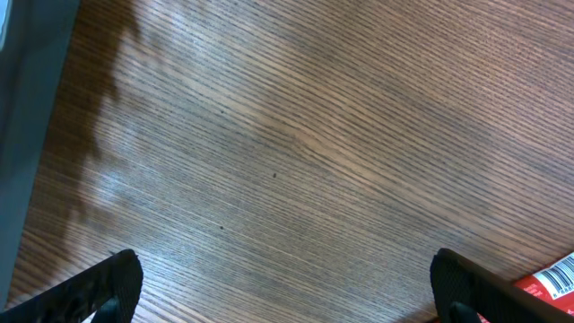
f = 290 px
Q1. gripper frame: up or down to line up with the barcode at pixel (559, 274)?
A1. down

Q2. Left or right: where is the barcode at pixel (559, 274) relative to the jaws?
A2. right

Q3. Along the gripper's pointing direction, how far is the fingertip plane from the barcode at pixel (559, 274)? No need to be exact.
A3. 0.04 meters

